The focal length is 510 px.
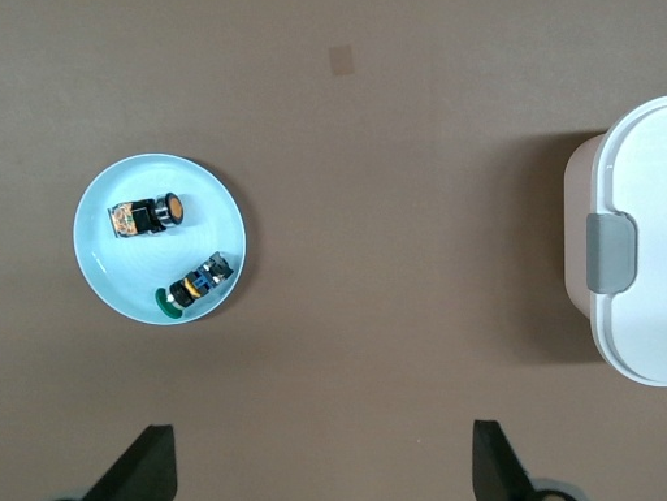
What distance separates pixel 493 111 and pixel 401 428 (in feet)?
1.205

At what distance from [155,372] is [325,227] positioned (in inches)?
10.15

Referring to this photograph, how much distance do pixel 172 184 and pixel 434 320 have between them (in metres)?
0.322

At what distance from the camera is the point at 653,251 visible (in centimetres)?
37.9

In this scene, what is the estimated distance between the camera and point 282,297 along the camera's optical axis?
1.848 feet

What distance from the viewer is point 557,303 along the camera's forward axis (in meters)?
0.545

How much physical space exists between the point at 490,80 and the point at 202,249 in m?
0.356

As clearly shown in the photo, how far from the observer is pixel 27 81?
21.36 inches

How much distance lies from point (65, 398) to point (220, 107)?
379 mm

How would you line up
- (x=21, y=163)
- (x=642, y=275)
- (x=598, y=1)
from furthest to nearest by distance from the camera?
(x=21, y=163) > (x=598, y=1) > (x=642, y=275)

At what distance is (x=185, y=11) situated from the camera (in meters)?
0.521

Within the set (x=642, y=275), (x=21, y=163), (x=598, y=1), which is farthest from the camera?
(x=21, y=163)

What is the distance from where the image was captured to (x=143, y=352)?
58.3 cm

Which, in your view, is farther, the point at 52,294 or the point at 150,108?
the point at 52,294

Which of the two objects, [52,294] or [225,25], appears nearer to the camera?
[225,25]

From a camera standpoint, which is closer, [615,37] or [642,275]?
[642,275]

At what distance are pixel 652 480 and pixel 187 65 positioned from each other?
2.296ft

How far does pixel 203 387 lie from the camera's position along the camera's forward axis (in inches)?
23.04

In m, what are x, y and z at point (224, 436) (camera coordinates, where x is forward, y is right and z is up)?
(0.593, -0.126, -0.216)

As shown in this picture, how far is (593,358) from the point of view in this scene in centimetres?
55.2

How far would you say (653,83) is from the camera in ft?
1.647

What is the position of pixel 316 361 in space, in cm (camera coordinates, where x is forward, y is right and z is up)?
(57.2, -1.9, -12.4)

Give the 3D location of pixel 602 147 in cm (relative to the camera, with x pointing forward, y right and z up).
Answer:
(37.4, 20.7, 7.9)
